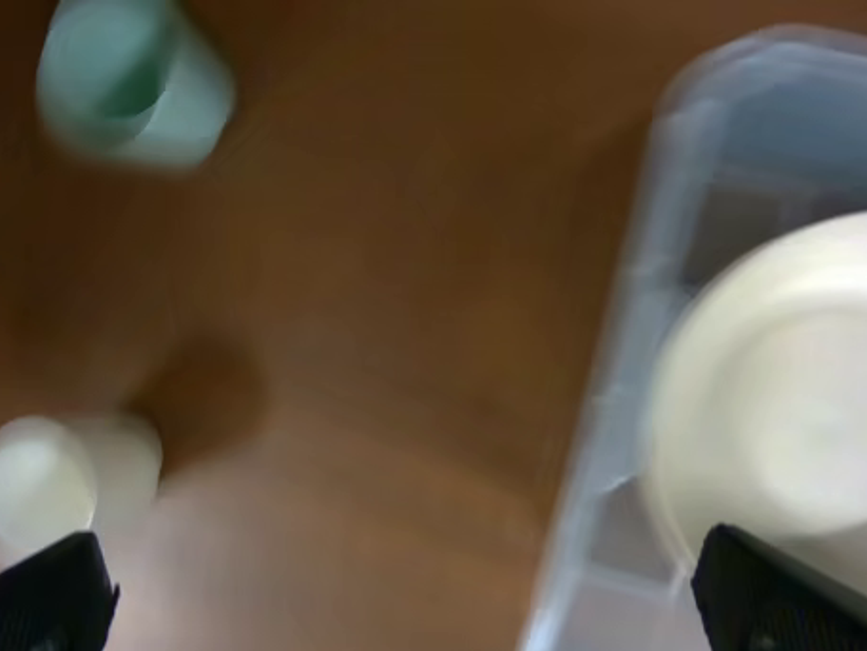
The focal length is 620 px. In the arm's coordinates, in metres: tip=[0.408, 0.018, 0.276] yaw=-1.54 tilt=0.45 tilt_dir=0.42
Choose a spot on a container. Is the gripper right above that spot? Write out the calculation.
Container: at (820, 124)
Going straight down, the gripper lands at: (493, 381)
Error right in the picture ≈ 0.137 m
Error up in the picture ≈ 0.121 m
Picture right, in the arm's axes = (cos(yaw), sin(yaw)) = (cos(-1.54), sin(-1.54)) = (0.031, -1.000)
Picture up, in the arm's axes = (-sin(yaw), cos(yaw)) = (1.000, 0.031)
Move = error right * picture right + error up * picture up = 0.137 * (0.031, -1.000) + 0.121 * (1.000, 0.031) = (0.125, -0.133) m
Target = tip + move = (0.408, 0.018) + (0.125, -0.133) = (0.533, -0.115) m
Length of the move = sqrt(0.125^2 + (-0.133)^2) = 0.183 m
Lined up (within 0.02 m)? 0.183 >= 0.02, so no
